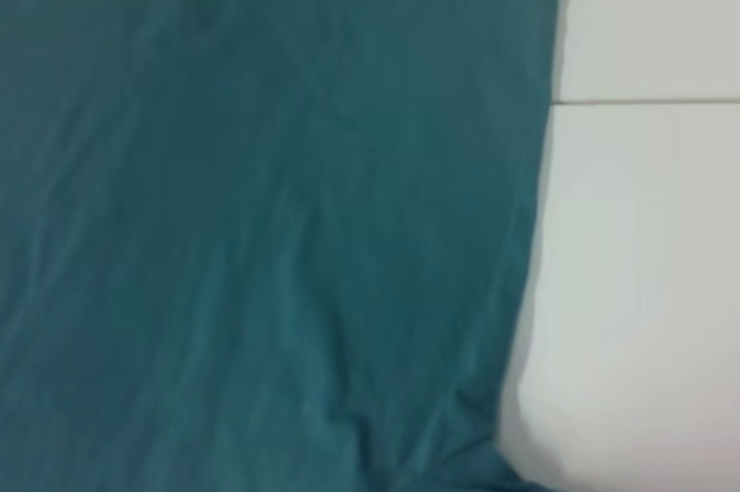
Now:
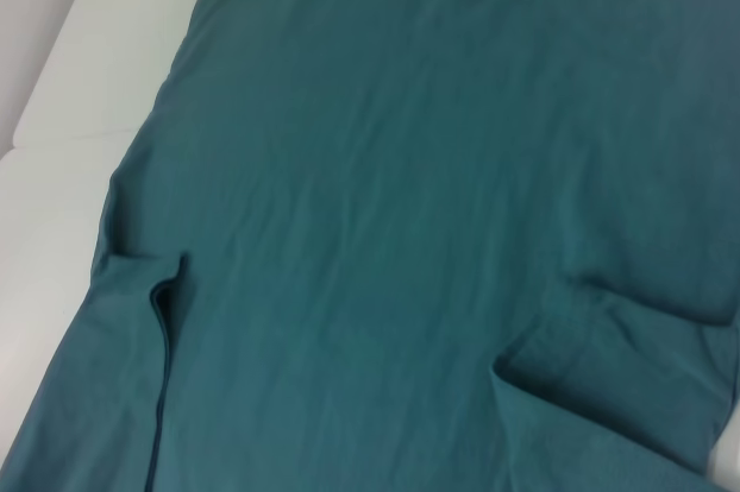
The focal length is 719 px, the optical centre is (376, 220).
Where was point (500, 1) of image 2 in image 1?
[234, 36]
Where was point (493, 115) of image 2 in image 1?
[217, 159]
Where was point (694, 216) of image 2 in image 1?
[405, 291]
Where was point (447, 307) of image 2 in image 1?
[148, 374]
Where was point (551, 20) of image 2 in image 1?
[284, 67]
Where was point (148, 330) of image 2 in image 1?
out of view
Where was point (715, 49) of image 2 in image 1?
[434, 125]
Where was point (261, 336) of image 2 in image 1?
out of view
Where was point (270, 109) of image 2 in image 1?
out of view
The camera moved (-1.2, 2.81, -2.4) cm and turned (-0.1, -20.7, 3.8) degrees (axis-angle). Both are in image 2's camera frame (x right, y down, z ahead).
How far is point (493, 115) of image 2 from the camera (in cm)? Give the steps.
Match in image 1: (217, 159)
Lens distortion: small
With the camera's turn undone = (217, 159) rotated by (0.1, 20.7, -3.8) degrees = (476, 161)
Shift in y = 161 − 115 = 46 px
Pixels from centre = 161 − 220 = -59 px
Depth = (focal length × move down − pixels from centre × move ahead) ÷ shift = (719 × 2.81 − (-59) × (-2.4)) ÷ 46 = (2020.39 − 141.6) ÷ 46 = 1878.79 ÷ 46 = 40.8 cm
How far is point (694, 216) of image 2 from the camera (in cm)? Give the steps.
Match in image 1: (405, 291)
Lens distortion: small
With the camera's turn undone = (405, 291) rotated by (0.1, 20.7, -3.8) degrees = (686, 284)
Shift in y = 284 − 216 = 68 px
Pixels from centre = 284 − 220 = 64 px
Depth = (focal length × move down − pixels from centre × move ahead) ÷ shift = (719 × 2.81 − 64 × (-2.4)) ÷ 68 = (2020.39 − (-153.6)) ÷ 68 = 2173.99 ÷ 68 = 32.0 cm
